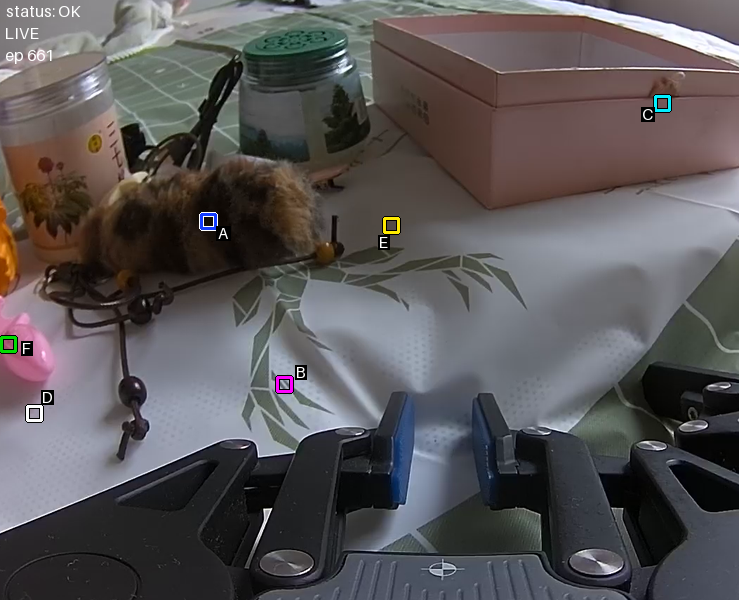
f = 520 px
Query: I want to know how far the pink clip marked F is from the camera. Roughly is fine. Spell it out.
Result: seventeen centimetres
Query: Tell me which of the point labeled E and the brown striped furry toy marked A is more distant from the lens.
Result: the point labeled E
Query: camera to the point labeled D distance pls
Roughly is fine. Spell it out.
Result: sixteen centimetres
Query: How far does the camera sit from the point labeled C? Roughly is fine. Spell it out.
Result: twenty-three centimetres
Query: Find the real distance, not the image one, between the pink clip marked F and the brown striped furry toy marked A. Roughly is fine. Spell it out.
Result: ten centimetres
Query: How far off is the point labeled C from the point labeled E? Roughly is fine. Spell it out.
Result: sixteen centimetres
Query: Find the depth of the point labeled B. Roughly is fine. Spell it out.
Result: seventeen centimetres
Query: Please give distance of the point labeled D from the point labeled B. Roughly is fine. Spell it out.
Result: ten centimetres
